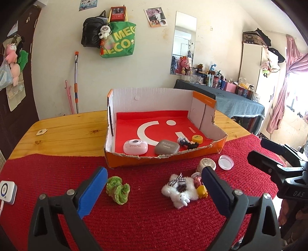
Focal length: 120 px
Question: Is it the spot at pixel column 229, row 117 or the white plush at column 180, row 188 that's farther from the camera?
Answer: the spot at pixel column 229, row 117

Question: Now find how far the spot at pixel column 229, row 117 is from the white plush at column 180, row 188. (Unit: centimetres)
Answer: approximately 103.3 cm

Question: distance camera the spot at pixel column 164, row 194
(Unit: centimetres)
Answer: approximately 17.2 cm

